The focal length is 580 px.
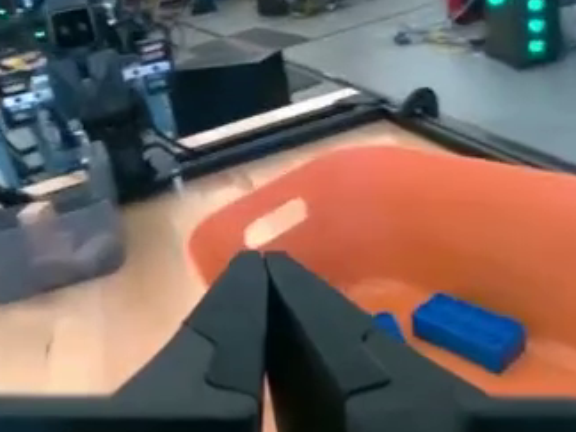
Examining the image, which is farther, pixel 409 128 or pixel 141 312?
pixel 409 128

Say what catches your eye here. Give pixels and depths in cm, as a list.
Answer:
- orange bin (557, 230): 37.5 cm

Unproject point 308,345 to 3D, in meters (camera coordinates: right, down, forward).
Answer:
(0.002, 0.016, 0.074)

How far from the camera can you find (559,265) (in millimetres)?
380

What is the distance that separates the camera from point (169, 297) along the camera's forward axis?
0.530 metres

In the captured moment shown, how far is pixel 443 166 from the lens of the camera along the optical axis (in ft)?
1.361

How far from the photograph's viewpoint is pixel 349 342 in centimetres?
7.6

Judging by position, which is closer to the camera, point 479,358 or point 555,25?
point 479,358

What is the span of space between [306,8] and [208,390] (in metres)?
5.218

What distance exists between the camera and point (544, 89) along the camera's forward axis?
3112 mm

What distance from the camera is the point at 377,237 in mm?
457

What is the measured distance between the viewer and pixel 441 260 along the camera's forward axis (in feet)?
1.418

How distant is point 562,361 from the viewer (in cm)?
38.4

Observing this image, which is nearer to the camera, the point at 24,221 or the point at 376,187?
the point at 376,187

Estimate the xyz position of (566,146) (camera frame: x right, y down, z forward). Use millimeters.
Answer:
(1100, -284, 2481)

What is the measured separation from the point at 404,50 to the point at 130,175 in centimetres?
385.3

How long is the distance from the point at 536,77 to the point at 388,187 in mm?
3214

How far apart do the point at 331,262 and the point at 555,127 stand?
98.34 inches
